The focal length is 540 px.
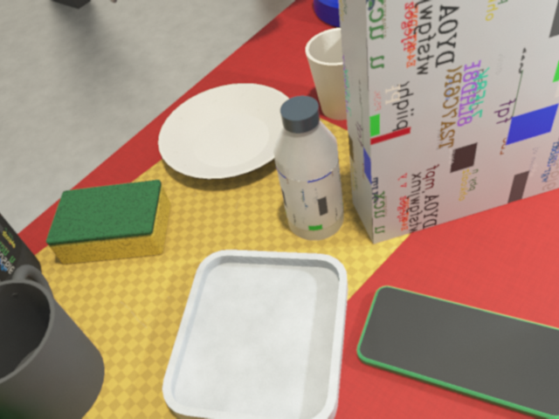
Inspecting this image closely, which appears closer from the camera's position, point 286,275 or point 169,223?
point 286,275

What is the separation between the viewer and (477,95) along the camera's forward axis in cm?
39.1

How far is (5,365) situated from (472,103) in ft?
1.39

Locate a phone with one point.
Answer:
(470, 352)

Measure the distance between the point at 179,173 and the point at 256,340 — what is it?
229 millimetres

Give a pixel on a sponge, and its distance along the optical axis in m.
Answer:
(110, 222), 0.504 m

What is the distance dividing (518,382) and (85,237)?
1.239ft

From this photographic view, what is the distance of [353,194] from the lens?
1.672ft

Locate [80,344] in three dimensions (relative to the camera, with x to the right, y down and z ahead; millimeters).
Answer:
(-153, 104, 409)

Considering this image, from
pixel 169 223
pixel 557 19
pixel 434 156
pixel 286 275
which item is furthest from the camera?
pixel 169 223

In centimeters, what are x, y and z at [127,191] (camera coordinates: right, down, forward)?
(-15.1, -1.8, 52.9)

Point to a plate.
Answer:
(223,131)

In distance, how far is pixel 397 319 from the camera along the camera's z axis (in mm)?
429

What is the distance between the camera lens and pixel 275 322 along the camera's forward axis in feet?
1.47

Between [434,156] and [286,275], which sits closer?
[434,156]

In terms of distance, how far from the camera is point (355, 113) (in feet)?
1.36

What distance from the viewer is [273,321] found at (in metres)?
0.45

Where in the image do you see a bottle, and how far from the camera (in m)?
(308, 171), 0.433 m

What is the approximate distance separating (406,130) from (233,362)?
0.735 ft

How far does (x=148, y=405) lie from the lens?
0.42 meters

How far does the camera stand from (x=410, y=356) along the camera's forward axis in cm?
40.7
